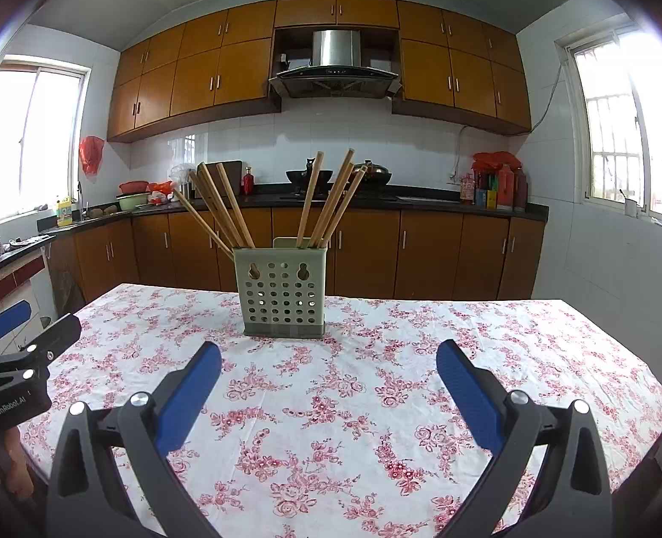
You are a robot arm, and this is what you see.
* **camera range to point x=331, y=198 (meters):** 0.30
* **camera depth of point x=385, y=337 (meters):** 0.40
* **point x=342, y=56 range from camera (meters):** 1.38
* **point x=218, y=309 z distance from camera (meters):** 0.46
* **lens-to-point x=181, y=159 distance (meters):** 1.92
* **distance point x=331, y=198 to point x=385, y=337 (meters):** 0.23
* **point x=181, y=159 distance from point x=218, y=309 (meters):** 2.14
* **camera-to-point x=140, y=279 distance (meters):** 1.65
